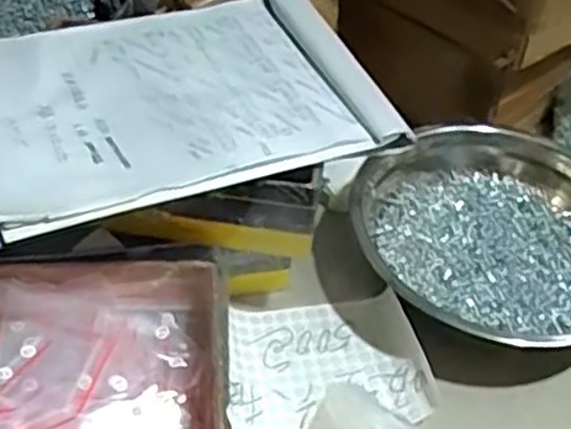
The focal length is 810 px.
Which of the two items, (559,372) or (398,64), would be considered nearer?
(559,372)

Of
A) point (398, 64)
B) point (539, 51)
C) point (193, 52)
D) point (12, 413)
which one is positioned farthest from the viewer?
point (398, 64)

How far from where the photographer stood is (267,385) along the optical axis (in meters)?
0.63

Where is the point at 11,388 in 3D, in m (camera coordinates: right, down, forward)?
(-0.184, 0.117, 0.548)

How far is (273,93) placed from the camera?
24.19 inches

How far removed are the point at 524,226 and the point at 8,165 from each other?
456mm

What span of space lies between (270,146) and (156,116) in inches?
3.44

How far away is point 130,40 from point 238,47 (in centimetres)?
8.8

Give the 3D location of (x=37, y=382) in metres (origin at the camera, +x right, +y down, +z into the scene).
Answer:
(-0.169, 0.115, 0.555)

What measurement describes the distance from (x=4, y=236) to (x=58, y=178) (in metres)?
0.06

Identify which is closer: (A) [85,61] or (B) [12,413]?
(B) [12,413]

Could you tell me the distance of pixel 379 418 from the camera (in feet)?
1.73

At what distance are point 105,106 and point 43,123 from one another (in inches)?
1.84

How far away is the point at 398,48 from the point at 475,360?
1.402ft

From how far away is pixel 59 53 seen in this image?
629 mm

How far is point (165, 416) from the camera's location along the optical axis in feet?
1.84

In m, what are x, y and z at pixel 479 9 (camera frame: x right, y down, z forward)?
(0.200, -0.212, 0.830)

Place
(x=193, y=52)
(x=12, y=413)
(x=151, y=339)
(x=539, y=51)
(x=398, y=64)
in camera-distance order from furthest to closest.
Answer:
(x=398, y=64)
(x=539, y=51)
(x=193, y=52)
(x=151, y=339)
(x=12, y=413)

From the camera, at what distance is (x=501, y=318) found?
0.67 metres

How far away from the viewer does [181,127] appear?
0.58 m

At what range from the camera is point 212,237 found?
618 millimetres

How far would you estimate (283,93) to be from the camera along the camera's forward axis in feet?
2.02

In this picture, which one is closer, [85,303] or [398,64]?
[85,303]
